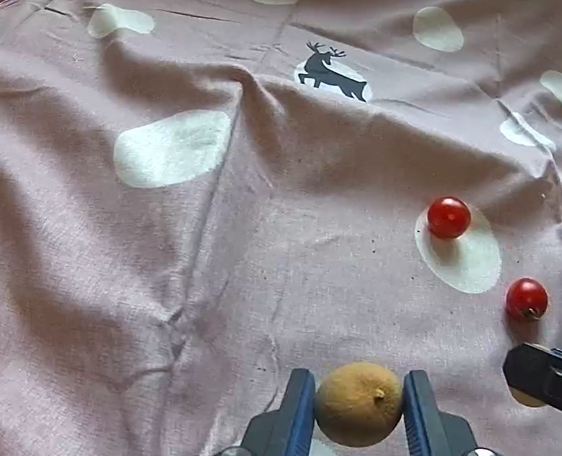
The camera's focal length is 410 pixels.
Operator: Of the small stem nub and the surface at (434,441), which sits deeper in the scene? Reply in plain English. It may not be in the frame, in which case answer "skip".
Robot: Of the two, the small stem nub and the surface at (434,441), the farther is the small stem nub.
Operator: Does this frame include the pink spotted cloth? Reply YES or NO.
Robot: YES.
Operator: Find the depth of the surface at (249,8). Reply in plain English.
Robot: The range from the camera to the surface at (249,8) is 38.0 cm.
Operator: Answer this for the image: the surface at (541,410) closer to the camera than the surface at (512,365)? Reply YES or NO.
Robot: NO.
